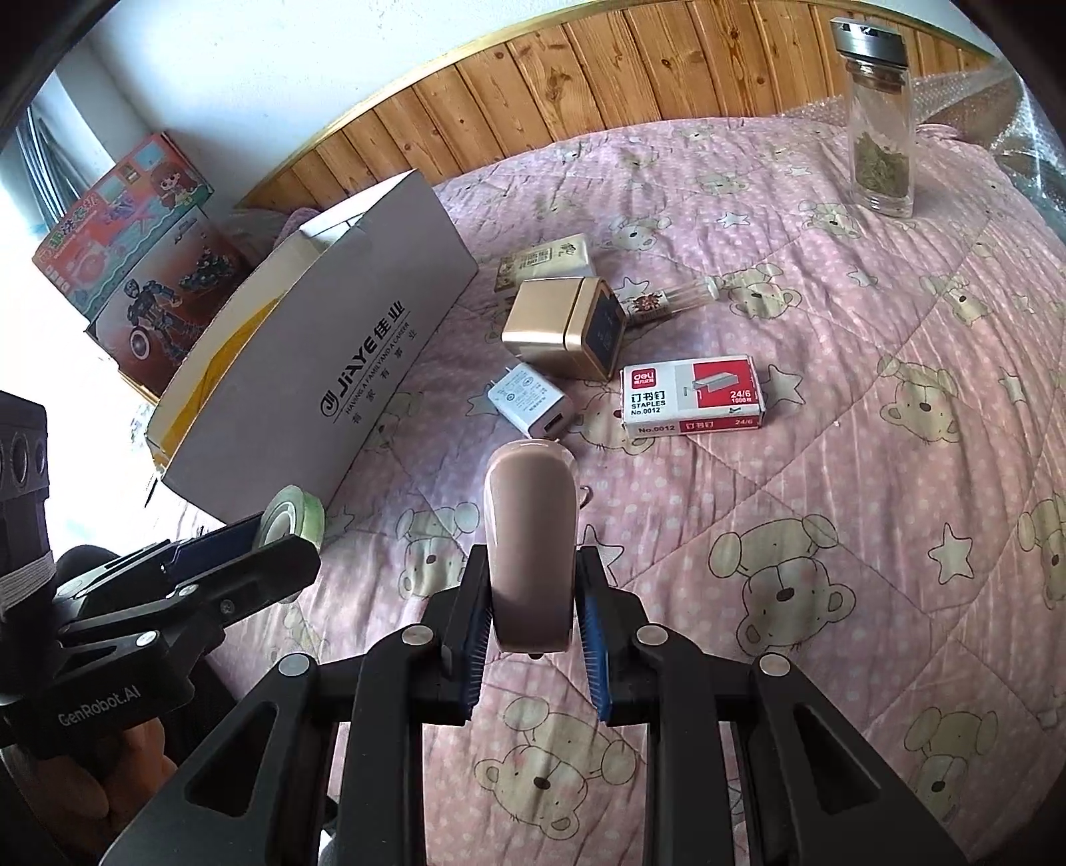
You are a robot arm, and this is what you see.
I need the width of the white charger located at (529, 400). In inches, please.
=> 1.2 inches
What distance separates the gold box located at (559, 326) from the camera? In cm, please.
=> 20.6 centimetres
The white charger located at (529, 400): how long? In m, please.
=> 0.048 metres
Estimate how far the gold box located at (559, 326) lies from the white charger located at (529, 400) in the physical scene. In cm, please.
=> 4.4 centimetres
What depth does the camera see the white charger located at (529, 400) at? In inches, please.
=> 8.7 inches
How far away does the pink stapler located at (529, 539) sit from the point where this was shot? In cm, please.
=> 9.8 centimetres
